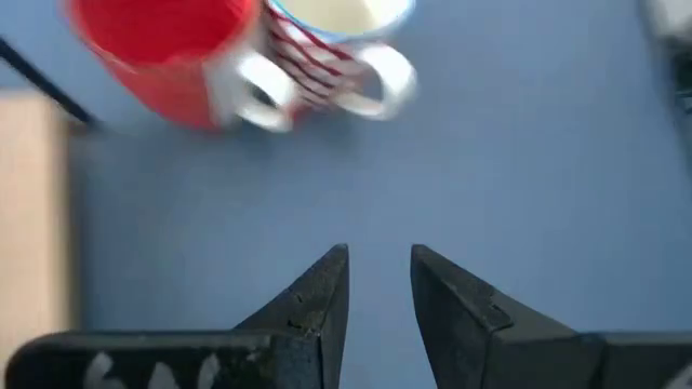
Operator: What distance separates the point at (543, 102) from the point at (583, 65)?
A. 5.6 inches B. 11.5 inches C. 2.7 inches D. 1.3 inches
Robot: C.
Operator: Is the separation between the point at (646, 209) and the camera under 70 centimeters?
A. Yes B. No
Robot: A.
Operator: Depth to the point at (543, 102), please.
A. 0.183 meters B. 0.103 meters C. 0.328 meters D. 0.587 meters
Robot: C.
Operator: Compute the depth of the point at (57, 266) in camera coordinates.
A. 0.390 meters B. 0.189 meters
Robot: B.
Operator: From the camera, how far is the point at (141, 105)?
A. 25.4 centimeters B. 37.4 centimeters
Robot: A.
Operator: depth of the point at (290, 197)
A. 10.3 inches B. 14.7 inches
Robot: A.
